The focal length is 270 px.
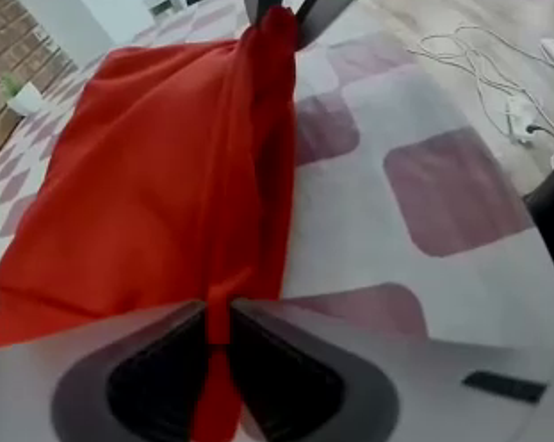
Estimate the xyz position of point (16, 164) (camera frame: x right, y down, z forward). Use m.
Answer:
(-0.466, -0.085, 0.341)

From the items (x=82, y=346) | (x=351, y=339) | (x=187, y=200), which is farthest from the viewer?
(x=187, y=200)

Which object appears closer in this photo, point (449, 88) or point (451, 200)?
point (451, 200)

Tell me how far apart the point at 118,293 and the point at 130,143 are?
3.04 inches

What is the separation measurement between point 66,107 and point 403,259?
578 mm

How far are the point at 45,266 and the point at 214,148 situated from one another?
0.359ft

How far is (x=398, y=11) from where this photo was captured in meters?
1.585

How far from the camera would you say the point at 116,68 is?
0.535ft

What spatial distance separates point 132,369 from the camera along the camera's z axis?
60 mm

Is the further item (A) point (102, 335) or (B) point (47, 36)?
(B) point (47, 36)

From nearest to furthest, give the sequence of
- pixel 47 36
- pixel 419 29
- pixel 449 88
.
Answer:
pixel 449 88, pixel 47 36, pixel 419 29

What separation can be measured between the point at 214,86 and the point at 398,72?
5.70 inches

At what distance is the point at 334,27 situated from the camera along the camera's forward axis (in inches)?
9.52

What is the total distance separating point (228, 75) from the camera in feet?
0.451

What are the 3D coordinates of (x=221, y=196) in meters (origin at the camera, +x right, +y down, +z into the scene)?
(-0.025, -0.011, 0.122)

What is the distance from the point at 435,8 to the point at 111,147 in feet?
7.688

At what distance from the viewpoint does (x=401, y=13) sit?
1561 millimetres

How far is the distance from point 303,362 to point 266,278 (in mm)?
72

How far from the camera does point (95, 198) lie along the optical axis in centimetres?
11.8

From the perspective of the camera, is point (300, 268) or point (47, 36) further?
point (47, 36)

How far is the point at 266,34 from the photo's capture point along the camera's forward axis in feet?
0.492

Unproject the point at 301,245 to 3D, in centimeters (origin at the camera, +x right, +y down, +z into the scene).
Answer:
(1.3, 1.3, 14.8)

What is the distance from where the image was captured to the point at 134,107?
5.04 inches
